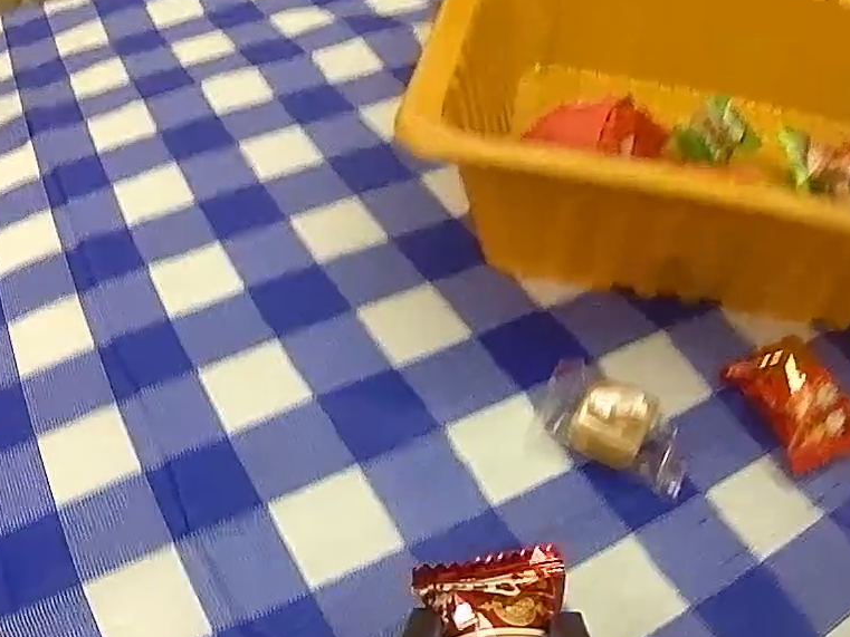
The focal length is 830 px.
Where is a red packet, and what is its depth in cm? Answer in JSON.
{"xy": [809, 413], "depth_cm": 24.1}
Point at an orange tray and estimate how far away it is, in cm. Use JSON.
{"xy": [548, 20], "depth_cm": 36.6}
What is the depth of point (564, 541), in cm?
22.3
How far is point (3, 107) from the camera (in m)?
0.33
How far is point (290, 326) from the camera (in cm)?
26.1
